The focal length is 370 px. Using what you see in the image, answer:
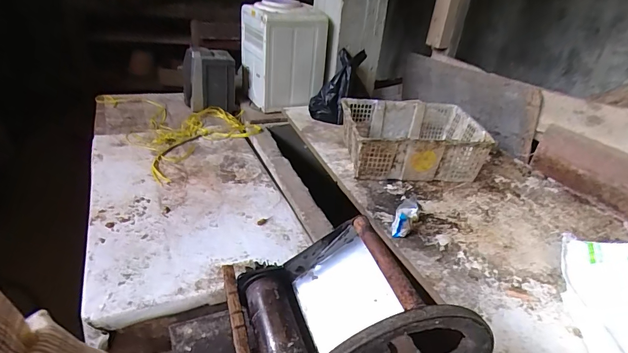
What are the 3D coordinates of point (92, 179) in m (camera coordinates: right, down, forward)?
(-0.699, 0.010, 1.174)

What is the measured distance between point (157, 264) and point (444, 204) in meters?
0.846

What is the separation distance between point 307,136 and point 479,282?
87.4cm

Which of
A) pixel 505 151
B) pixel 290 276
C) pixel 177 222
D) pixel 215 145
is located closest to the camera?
pixel 290 276

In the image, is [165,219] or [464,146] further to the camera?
[464,146]

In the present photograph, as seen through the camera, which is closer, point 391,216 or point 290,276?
point 290,276

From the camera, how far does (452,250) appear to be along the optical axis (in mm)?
986

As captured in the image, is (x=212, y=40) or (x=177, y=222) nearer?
(x=177, y=222)

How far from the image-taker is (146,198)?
1.103 m

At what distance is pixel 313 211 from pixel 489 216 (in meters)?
0.541

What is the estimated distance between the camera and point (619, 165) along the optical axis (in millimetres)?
1210

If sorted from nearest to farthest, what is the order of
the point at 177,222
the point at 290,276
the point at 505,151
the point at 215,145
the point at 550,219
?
the point at 290,276
the point at 177,222
the point at 550,219
the point at 215,145
the point at 505,151

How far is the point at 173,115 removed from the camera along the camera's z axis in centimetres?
165.4

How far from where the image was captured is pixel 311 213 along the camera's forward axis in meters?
1.117

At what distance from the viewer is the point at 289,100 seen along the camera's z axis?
1.920 m

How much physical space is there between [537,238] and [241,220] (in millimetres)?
852

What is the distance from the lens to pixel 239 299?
53.2 cm

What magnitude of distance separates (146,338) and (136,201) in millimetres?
416

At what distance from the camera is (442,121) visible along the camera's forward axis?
4.992ft

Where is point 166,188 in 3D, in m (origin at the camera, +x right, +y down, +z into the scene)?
(-0.459, 0.039, 1.155)

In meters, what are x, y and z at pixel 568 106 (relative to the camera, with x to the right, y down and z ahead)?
(0.917, -0.253, 1.338)

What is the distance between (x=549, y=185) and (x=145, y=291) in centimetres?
133.0

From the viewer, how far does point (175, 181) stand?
119.7 cm
